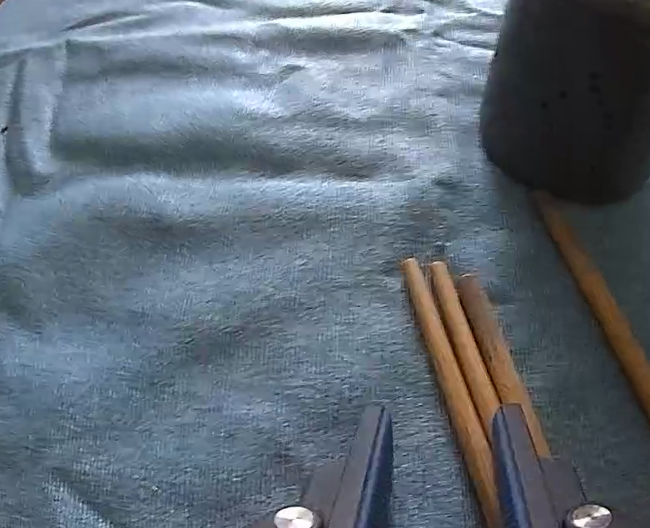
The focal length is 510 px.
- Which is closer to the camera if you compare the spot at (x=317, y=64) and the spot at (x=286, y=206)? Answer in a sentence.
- The spot at (x=286, y=206) is closest.
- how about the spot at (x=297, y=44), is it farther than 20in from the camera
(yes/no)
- no
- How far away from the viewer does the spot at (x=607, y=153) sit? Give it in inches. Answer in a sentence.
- It's roughly 6.0in from the lens.
